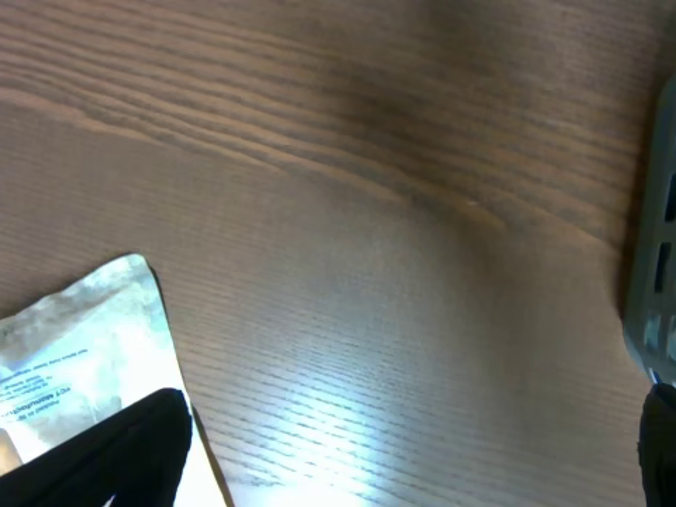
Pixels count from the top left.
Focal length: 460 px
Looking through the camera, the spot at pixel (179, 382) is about 28 centimeters away.
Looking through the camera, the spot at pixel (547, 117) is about 27 centimeters away.
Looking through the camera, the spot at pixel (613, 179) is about 27 centimeters away.
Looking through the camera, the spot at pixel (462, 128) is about 27 centimeters away.
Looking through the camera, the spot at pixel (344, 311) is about 28 centimeters away.
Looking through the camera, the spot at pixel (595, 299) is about 27 centimeters away.
